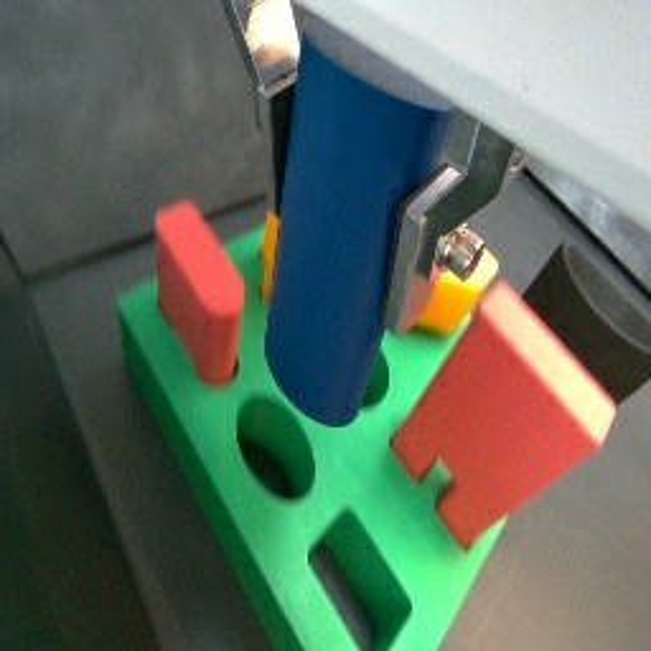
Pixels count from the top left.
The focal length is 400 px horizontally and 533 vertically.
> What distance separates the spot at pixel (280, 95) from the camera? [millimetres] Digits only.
133
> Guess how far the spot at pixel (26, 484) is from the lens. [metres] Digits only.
0.230
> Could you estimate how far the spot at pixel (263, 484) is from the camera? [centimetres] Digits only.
26.8
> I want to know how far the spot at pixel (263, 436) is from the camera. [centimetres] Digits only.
26.9
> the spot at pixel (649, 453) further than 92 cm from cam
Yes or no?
No
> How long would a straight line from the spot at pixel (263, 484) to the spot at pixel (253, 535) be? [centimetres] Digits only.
6.6
